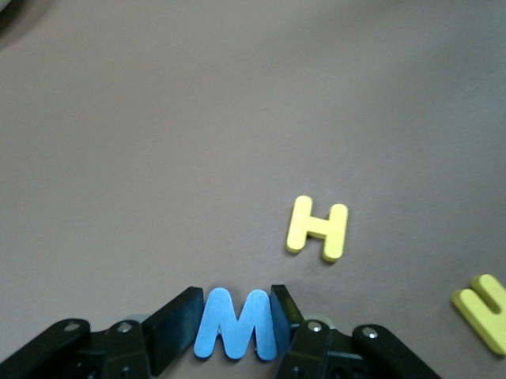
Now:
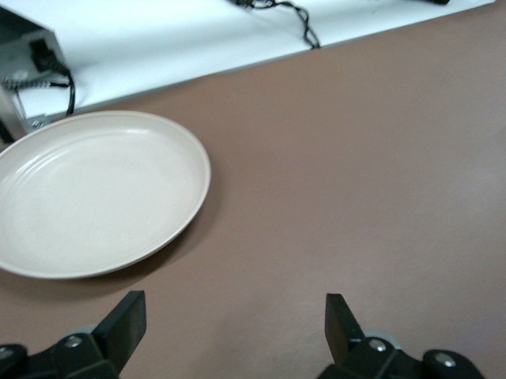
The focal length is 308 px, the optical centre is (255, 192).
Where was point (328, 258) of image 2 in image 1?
[159, 59]
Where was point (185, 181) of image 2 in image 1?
out of view
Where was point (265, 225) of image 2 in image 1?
[97, 26]
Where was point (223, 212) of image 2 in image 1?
[52, 12]
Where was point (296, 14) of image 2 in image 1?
out of view
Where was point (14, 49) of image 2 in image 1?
out of view
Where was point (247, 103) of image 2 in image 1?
out of view
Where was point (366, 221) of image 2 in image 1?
[224, 23]
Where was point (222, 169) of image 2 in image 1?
out of view
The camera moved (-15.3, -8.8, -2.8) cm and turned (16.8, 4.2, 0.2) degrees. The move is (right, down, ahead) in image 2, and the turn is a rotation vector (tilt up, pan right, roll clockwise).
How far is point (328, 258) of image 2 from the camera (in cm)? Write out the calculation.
Match in image 1: (159, 59)
Lens distortion: small
With the camera's turn undone = (159, 59) rotated by (-16.8, -4.2, -0.2) degrees = (142, 155)
Shift in x = 142 - 328 = -186 px
Pixels from centre = 142 - 255 = -113 px
Depth = (focal length * move right - pixels from centre * move ahead) / shift = (308 * (-15.3) - (-113) * (-2.8)) / (-186) = (-4712.4 - 316.4) / (-186) = -5028.8 / (-186) = 27.0 cm
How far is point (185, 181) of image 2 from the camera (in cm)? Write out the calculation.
Match in image 1: out of view, so can't triangulate
Depth ~ 30.8 cm
